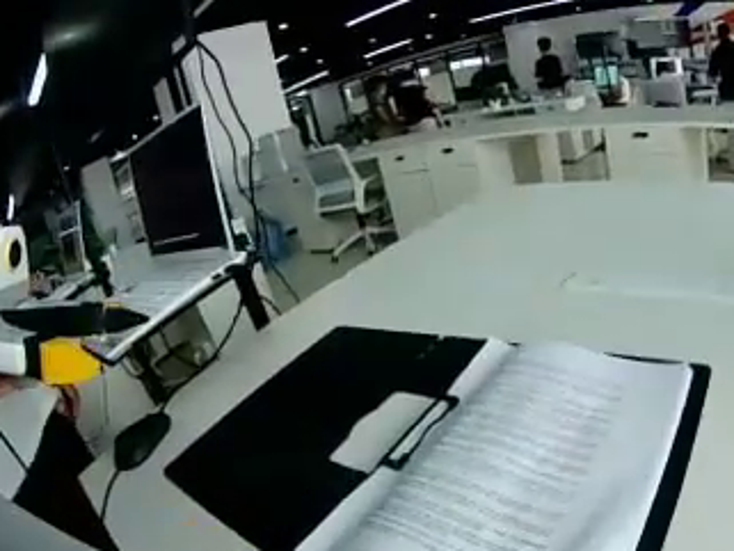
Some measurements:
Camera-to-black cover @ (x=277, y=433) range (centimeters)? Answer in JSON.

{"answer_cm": 48.1}

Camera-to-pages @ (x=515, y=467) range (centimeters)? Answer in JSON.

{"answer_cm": 31.0}

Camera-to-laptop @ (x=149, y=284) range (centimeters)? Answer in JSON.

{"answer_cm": 77.9}

